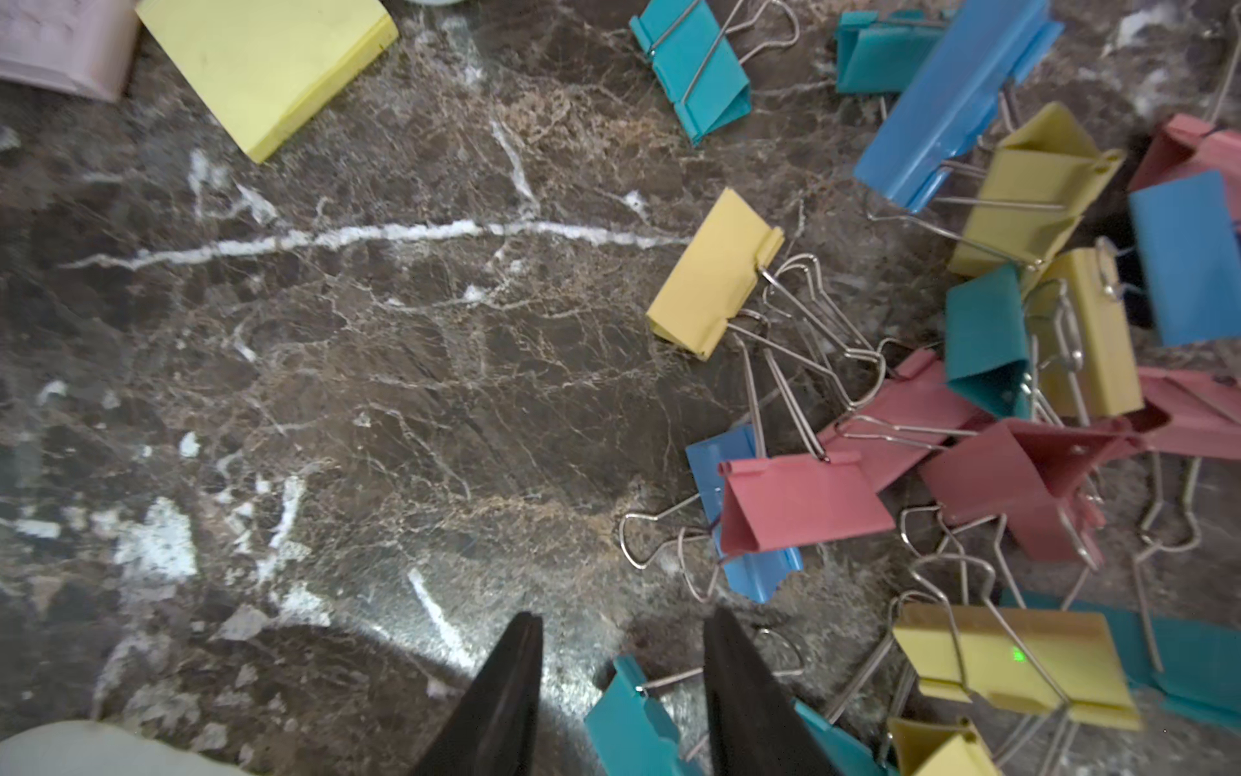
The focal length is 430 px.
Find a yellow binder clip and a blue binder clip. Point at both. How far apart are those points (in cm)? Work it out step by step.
Yellow binder clip: at (1049, 165), depth ≈ 11.9 cm
Blue binder clip: at (997, 39), depth ≈ 11.2 cm
Gap across the image ≈ 3.4 cm
Depth gap = 11.9 − 11.2 = 0.7 cm
Straight-line distance = √(gap across the image² + depth gap²) = √(3.4² + 0.7²) = 3.5 cm
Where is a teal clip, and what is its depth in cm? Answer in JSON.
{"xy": [984, 341], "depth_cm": 13.3}
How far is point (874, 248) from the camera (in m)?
0.17
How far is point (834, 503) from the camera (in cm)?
13.3
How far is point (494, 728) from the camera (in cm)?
6.3
